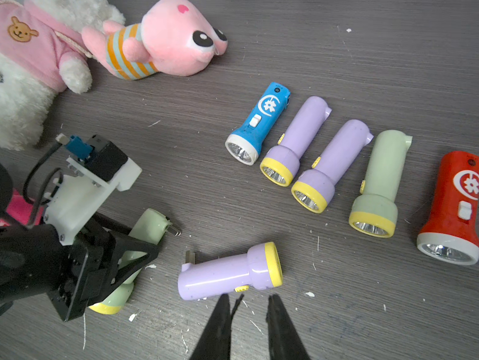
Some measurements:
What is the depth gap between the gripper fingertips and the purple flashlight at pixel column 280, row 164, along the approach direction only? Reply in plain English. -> The forward distance from the fingertips along the gripper's pointing direction to the purple flashlight at pixel column 280, row 164 is 6.6 in.
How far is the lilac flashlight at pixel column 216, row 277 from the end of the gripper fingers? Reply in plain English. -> From the end effector fingertips to the lilac flashlight at pixel column 216, row 277 it is 5.9 in.
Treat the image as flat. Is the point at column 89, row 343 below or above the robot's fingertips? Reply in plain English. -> In the image, the point at column 89, row 343 is below the robot's fingertips.
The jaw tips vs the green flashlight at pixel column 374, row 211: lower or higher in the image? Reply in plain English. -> The jaw tips are lower in the image.
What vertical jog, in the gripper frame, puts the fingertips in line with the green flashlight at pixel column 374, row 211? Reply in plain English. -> The up/down offset of the green flashlight at pixel column 374, row 211 from the tool axis, in the gripper's frame, is 1.3 in down.
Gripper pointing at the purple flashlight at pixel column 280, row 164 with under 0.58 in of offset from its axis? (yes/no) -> No
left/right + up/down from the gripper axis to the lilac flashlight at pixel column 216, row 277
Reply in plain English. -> To center the lilac flashlight at pixel column 216, row 277 on the tool axis, the gripper moves 1.7 in to the left and 4.0 in down.
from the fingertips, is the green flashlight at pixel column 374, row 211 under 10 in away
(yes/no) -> Yes
